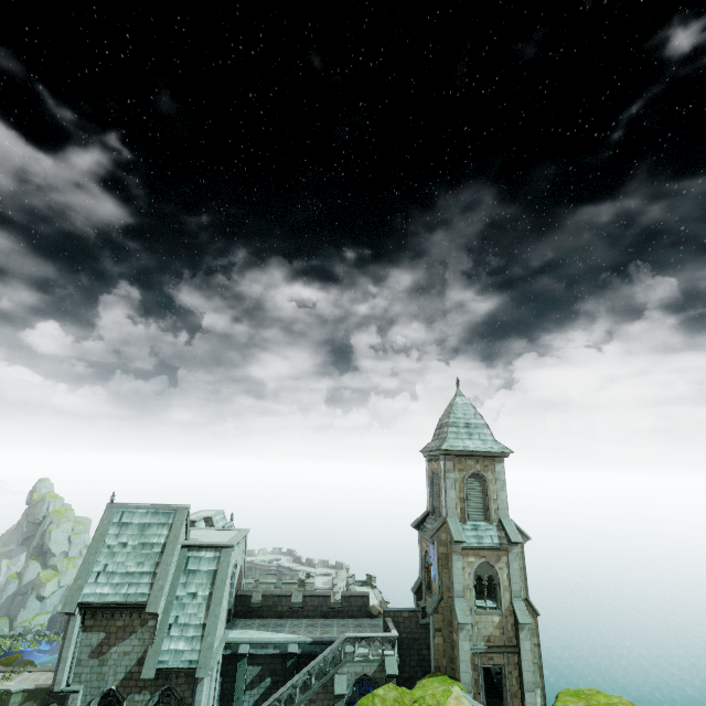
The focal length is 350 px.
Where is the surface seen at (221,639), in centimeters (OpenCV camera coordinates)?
(-904, 1963, 2420)

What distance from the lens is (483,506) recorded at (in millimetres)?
26812

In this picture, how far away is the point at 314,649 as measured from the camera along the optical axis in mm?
24516

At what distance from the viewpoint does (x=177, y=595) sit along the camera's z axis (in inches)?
914

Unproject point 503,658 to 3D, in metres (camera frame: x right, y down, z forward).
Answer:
(9.90, 20.05, 23.20)

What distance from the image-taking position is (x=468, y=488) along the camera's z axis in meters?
27.1

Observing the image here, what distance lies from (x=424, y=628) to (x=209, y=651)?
580 inches

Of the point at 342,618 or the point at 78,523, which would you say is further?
the point at 78,523

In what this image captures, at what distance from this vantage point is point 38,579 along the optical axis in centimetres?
6556

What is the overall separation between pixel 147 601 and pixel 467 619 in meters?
20.2

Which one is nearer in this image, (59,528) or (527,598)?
(527,598)

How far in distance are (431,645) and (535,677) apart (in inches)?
281

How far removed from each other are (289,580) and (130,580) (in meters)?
27.4

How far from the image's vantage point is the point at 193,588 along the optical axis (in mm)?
23531

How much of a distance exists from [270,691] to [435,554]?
1421 centimetres

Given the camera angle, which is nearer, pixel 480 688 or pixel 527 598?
pixel 480 688

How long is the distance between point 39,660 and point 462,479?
7225cm

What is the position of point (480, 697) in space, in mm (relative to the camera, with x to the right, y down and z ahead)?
(8076, 21851, 22375)

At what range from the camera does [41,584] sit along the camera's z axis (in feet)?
213

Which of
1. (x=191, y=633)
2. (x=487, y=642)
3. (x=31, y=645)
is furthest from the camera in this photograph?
(x=31, y=645)

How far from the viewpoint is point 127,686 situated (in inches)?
813

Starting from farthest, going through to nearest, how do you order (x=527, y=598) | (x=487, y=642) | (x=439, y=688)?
(x=527, y=598), (x=487, y=642), (x=439, y=688)

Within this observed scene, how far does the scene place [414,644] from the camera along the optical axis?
83.5 feet
